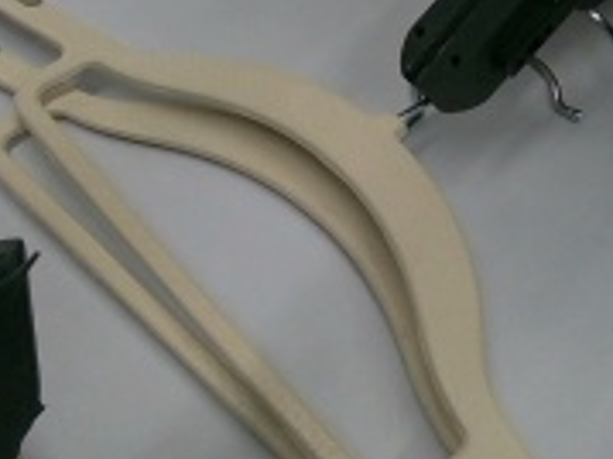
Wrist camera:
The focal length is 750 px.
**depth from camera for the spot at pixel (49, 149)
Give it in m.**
0.200 m

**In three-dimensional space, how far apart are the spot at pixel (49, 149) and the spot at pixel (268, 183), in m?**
0.061 m

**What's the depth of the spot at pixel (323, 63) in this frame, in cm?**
23.4 cm

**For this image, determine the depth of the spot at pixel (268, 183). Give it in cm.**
20.2 cm

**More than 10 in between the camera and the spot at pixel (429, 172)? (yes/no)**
no

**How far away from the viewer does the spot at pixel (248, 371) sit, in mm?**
169 mm

